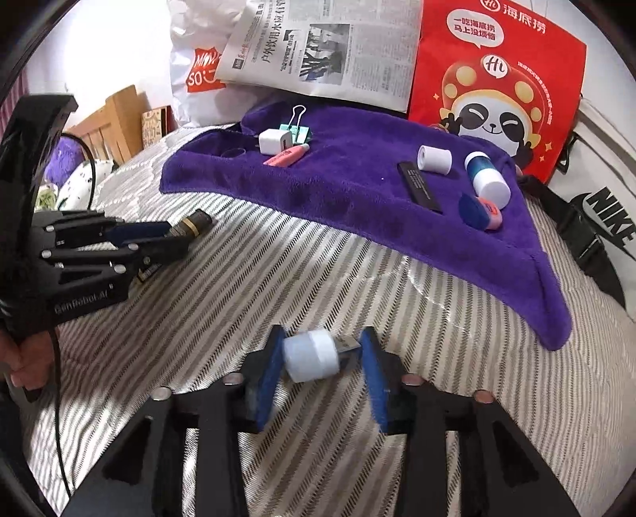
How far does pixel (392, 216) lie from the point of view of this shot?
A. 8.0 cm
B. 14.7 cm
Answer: B.
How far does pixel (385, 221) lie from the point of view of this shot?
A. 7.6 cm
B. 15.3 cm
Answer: B.
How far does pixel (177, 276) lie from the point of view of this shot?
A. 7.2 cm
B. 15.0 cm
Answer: B.
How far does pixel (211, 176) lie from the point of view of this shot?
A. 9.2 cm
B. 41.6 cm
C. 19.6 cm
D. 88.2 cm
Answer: C.
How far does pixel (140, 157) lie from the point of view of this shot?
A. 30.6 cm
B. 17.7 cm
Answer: A.
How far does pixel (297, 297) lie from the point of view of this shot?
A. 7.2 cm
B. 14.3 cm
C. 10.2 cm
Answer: B.
